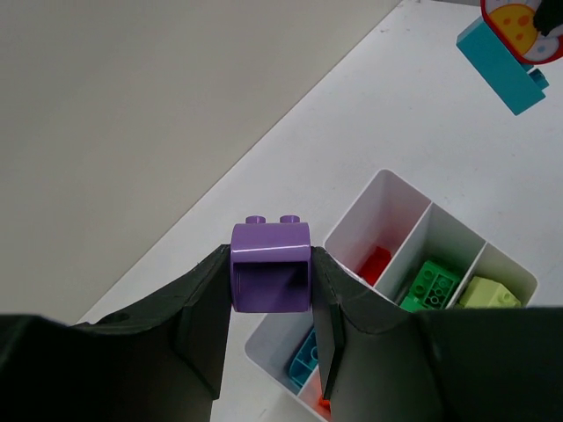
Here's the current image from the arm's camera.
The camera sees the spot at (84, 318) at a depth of 0.46 meters.
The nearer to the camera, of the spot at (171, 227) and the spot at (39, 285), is the spot at (39, 285).
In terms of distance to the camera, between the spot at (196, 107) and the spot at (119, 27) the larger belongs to the spot at (196, 107).
